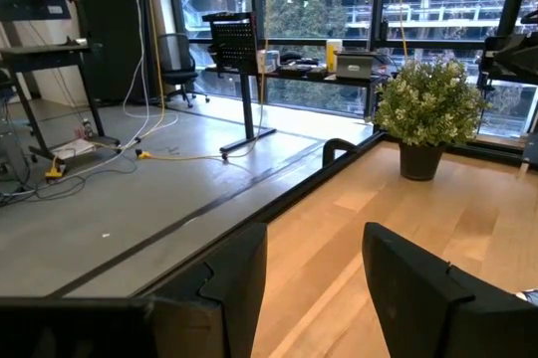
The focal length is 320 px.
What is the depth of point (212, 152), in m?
3.07
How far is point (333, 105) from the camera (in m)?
3.79
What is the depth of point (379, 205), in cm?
54.9
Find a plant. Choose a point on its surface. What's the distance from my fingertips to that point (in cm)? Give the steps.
Where the fingertips would meet: pixel (317, 238), depth ≈ 11.0 cm
Plant: pixel (429, 105), depth ≈ 53.3 cm
Ahead = object depth − fingertip depth = 53.3 − 11.0 = 42.3 cm
Right of the fingertips ≈ 22.6 cm
Down from the fingertips ≈ -14.6 cm
Total distance = √(ahead² + right² + down²) = √(42.3² + 22.6² + (-14.6)²) = 50.1 cm
